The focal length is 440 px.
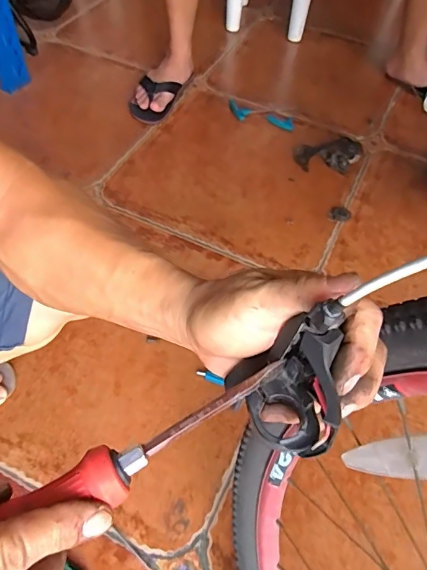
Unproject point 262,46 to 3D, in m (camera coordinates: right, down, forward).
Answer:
(0.140, -0.682, 1.273)

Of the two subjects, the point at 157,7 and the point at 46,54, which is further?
the point at 157,7

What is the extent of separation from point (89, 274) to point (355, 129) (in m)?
0.984

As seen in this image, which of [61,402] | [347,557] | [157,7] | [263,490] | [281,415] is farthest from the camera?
[157,7]

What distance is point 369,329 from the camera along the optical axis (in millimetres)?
220

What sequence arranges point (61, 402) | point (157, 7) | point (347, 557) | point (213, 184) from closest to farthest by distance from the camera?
1. point (347, 557)
2. point (61, 402)
3. point (213, 184)
4. point (157, 7)

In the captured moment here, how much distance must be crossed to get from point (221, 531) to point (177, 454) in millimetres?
114

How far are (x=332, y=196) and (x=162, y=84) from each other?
0.484 metres

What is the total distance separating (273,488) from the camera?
43.2 cm

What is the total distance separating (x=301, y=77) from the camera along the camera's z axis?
1.256 metres

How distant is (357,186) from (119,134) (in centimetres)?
61.4

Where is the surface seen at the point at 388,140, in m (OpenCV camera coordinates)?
(0.424, -0.350, 1.078)

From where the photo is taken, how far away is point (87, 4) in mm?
1421

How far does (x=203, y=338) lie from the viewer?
24.7 centimetres

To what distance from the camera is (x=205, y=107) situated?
3.640ft

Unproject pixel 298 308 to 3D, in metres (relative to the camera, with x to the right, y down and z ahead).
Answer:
(0.042, 0.012, 0.219)

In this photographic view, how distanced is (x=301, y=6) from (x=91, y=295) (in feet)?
4.151

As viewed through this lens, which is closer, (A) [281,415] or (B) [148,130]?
(A) [281,415]

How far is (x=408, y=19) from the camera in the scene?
43.48 inches

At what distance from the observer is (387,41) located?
1.323m

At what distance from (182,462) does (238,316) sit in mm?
459

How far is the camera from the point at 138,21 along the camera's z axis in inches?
55.08

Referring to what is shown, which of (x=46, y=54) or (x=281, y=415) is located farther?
(x=46, y=54)
